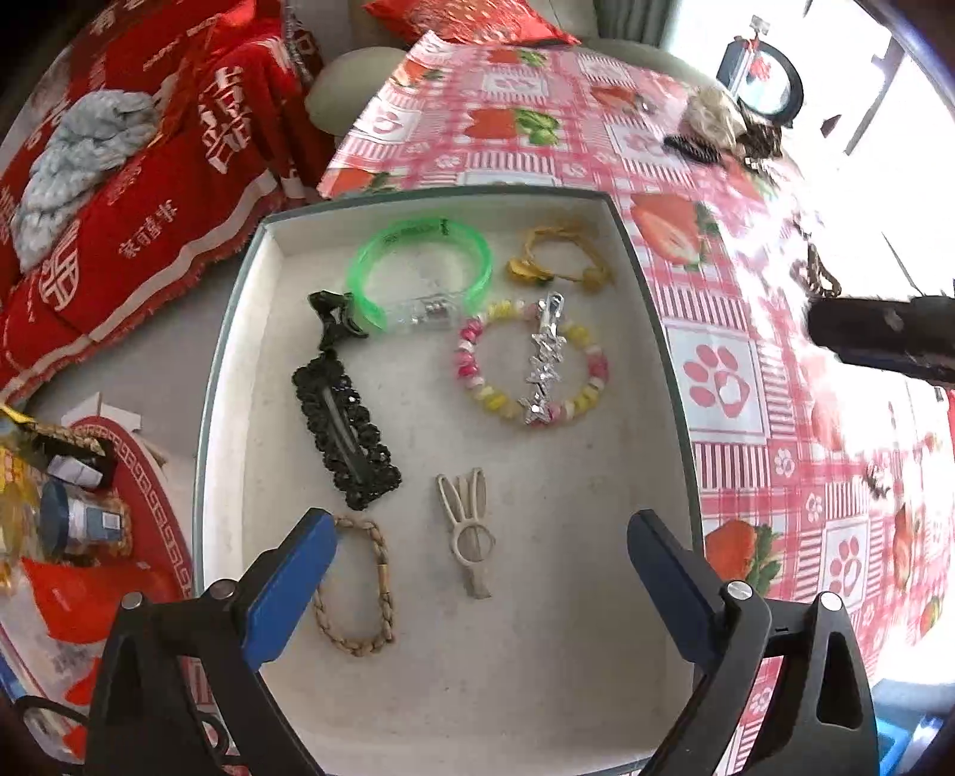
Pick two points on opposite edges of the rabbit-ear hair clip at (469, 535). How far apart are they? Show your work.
Real span ≈ 1.7 cm
Endpoints: (450, 539), (490, 532)
Span in the image = √((490 - 450)² + (539 - 532)²) = 41 px
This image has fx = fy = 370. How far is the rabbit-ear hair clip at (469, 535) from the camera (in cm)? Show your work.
Distance from the camera = focal length × real span / span in the image = 370 × 1.7 / 41 = 15.3 cm
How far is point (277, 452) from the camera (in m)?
0.162
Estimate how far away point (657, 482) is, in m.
0.151
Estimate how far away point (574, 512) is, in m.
0.153
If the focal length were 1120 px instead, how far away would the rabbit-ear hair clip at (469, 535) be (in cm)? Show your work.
Distance from the camera = focal length × real span / span in the image = 1120 × 1.7 / 41 = 46.4 cm
